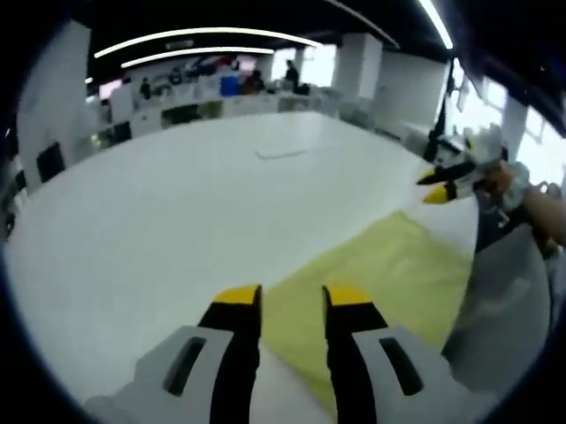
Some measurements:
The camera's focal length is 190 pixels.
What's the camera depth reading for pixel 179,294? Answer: The depth of pixel 179,294 is 0.6 ft.
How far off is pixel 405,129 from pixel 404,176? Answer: As the crow flies, pixel 404,176 to pixel 405,129 is 6.5 ft.
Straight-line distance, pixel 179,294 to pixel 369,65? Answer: As the crow flies, pixel 179,294 to pixel 369,65 is 15.7 ft.
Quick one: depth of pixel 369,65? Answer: Along the camera's viewing axis, pixel 369,65 is 10.1 ft out.
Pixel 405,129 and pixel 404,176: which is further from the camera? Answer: Of pixel 405,129 and pixel 404,176, the one sitting further away is pixel 405,129.
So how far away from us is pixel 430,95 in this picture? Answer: The range from the camera to pixel 430,95 is 9.2 ft.
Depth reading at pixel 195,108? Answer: The estimated depth of pixel 195,108 from the camera is 8.1 ft.
